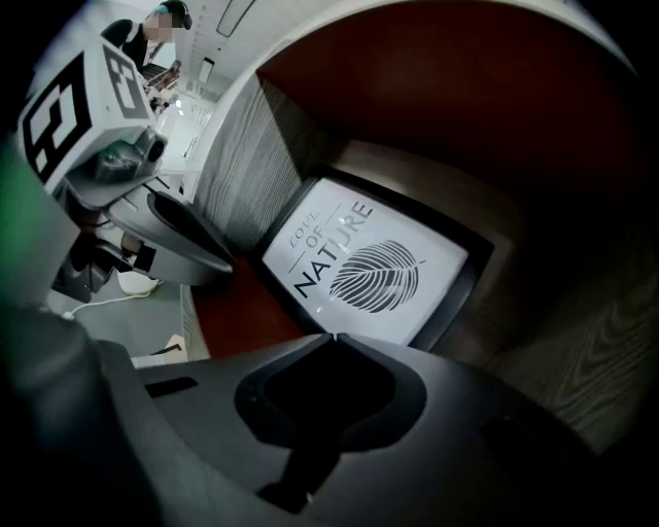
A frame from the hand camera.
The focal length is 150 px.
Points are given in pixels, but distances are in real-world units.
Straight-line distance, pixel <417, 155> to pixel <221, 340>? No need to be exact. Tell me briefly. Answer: roughly 25 centimeters
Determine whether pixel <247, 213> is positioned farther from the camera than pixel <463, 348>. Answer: Yep
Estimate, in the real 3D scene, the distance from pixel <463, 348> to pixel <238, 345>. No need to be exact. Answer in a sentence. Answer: It's about 19 centimeters.
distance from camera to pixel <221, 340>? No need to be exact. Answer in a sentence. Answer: The depth is 10 centimeters.
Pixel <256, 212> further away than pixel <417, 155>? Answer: Yep
